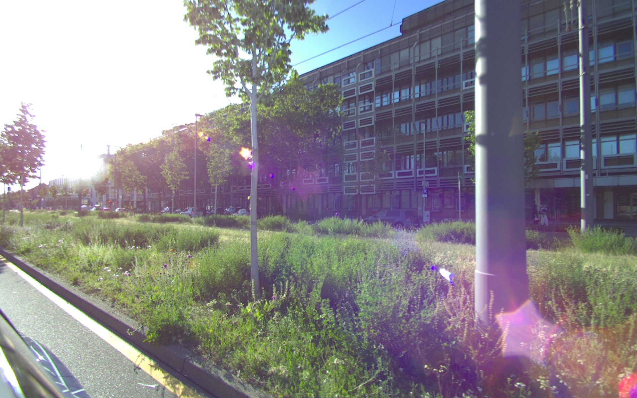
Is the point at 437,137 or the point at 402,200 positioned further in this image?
the point at 402,200

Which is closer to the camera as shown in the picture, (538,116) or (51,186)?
(538,116)

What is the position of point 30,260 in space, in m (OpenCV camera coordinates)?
(-7.00, 1.50, 8.17)

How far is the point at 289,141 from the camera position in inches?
1359

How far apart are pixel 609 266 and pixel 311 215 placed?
114 ft

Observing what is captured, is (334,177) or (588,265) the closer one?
(588,265)

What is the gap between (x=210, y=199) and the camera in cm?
7285

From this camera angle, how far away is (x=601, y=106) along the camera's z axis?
28.5m

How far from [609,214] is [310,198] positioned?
107ft

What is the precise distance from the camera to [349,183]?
41.9 metres

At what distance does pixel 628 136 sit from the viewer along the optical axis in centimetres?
2721

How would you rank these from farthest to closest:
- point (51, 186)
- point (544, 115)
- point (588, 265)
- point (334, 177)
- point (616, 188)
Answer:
point (51, 186), point (334, 177), point (544, 115), point (616, 188), point (588, 265)

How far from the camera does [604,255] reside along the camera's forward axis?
7953 millimetres

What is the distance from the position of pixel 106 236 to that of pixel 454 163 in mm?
31546

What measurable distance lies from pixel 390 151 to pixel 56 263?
3518 cm

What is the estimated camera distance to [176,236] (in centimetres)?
1025

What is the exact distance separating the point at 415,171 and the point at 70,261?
32.8m

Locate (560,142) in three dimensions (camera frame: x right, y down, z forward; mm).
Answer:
(21732, -4706, 29130)

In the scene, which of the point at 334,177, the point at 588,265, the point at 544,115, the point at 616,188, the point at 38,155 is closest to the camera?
the point at 588,265

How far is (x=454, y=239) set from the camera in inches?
480

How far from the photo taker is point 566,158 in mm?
28844

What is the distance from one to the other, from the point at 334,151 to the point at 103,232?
30637mm

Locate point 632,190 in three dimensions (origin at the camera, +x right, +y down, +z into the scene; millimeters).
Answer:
(26033, -615, 27005)
